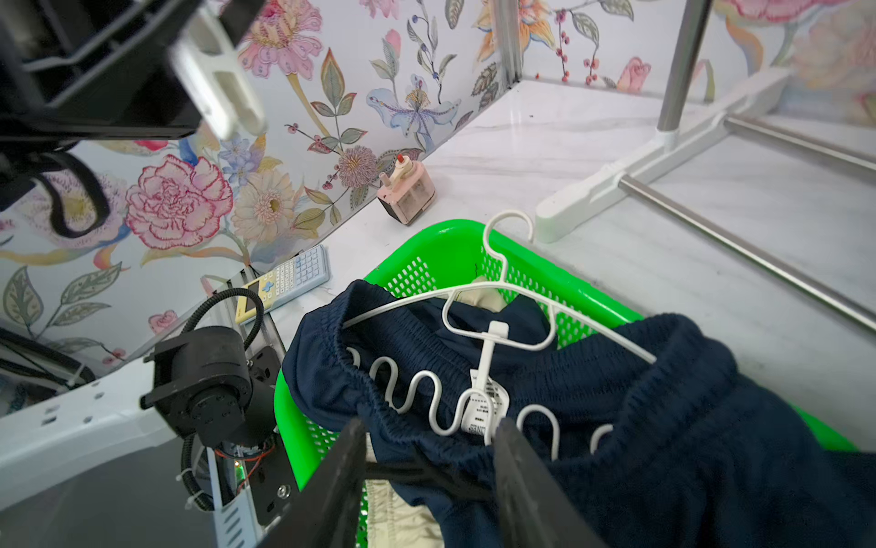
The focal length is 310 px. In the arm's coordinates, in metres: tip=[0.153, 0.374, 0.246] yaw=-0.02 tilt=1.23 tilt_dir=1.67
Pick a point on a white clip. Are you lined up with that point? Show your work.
White clip: pixel (221, 95)
Where the gripper would land, going straight down: (488, 495)
Error right in the image ~ -0.060 m
Error up in the image ~ 0.097 m
Image right, in the arm's axes = (cos(yaw), sin(yaw)) = (cos(-0.02), sin(-0.02)) = (1.000, -0.020)
Image up, in the arm's axes = (-sin(yaw), cos(yaw)) = (0.020, 1.000)
Move = error right * image right + error up * image up = -0.060 * (1.000, -0.020) + 0.097 * (0.020, 1.000) = (-0.058, 0.098) m
Goal = tip + move = (0.153, 0.374) + (-0.058, 0.098) = (0.095, 0.472) m
Distance to move = sqrt((-0.058)**2 + 0.098**2) = 0.114 m
Lined up (within 0.02 m)? 0.114 >= 0.02, so no
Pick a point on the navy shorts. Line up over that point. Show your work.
Navy shorts: pixel (663, 417)
Where the gripper would land, going straight down: (488, 495)
Error right in the image ~ 0.094 m
Error up in the image ~ 0.024 m
Image right, in the arm's axes = (cos(yaw), sin(yaw)) = (cos(-0.02), sin(-0.02)) = (1.000, -0.020)
Image up, in the arm's axes = (-sin(yaw), cos(yaw)) = (0.020, 1.000)
Move = error right * image right + error up * image up = 0.094 * (1.000, -0.020) + 0.024 * (0.020, 1.000) = (0.094, 0.022) m
Goal = tip + move = (0.153, 0.374) + (0.094, 0.022) = (0.247, 0.396) m
Distance to move = sqrt(0.094**2 + 0.022**2) = 0.097 m
Already lined up (within 0.02 m)? 0.097 >= 0.02, so no
